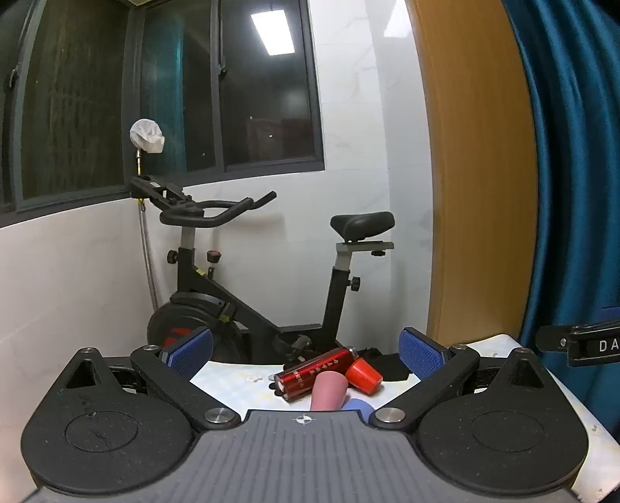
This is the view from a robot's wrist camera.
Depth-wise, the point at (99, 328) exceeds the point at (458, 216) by 0.280 metres.
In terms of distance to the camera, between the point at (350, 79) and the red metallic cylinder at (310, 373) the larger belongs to the point at (350, 79).
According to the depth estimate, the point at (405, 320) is 0.989 metres from the camera.
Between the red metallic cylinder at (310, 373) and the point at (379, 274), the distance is 0.732 metres.
